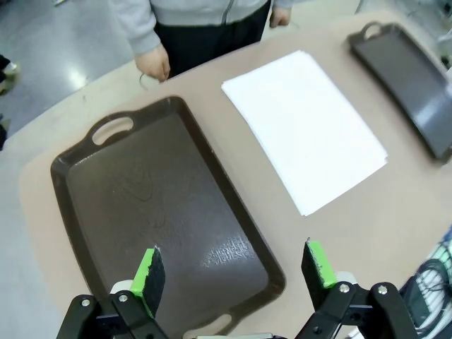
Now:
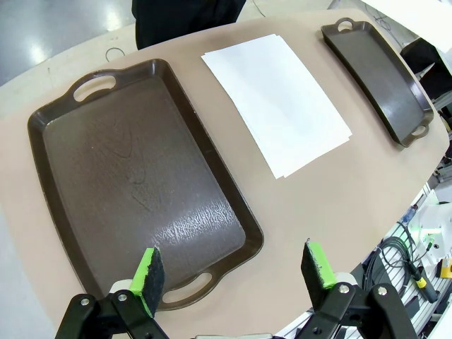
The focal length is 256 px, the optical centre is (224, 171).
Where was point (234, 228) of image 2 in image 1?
[256, 271]
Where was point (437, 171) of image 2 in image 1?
out of view
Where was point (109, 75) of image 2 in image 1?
[125, 117]
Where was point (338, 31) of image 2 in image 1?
[366, 38]
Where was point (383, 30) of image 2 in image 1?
[416, 27]
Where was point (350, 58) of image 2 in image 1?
[381, 68]
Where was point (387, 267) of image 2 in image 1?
[426, 291]
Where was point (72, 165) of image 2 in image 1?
[95, 209]
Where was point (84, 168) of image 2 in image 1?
[106, 212]
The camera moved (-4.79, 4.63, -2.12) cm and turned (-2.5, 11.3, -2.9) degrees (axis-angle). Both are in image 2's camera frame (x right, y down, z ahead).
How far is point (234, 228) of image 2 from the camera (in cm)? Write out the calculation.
Match in image 1: (256, 271)
Lens distortion: too large to triangulate
Depth ≈ 40.5 cm
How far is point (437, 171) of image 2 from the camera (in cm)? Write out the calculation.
Match in image 1: out of view, so can't triangulate
Depth ≈ 172.2 cm
